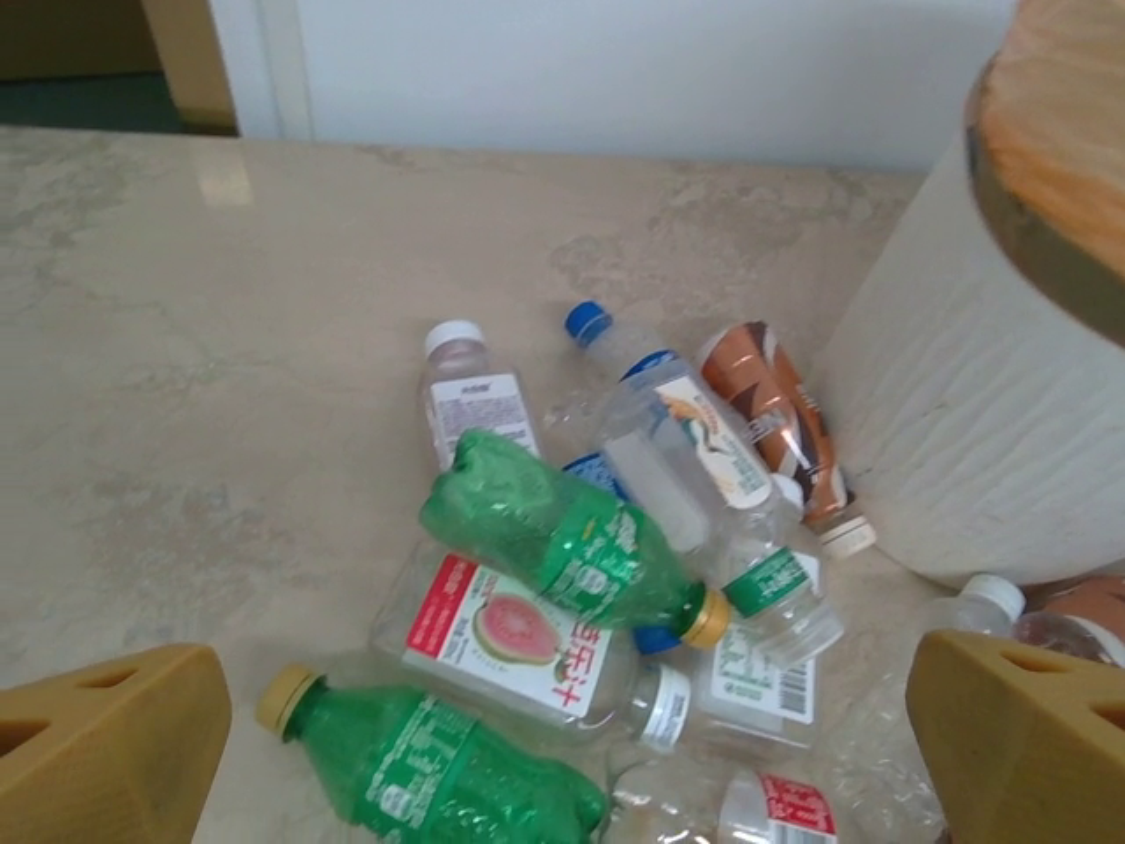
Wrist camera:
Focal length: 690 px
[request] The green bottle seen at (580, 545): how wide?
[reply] about 0.058 meters
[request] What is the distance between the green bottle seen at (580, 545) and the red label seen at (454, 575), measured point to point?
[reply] about 0.073 meters
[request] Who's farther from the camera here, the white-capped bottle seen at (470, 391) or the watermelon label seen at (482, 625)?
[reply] the white-capped bottle
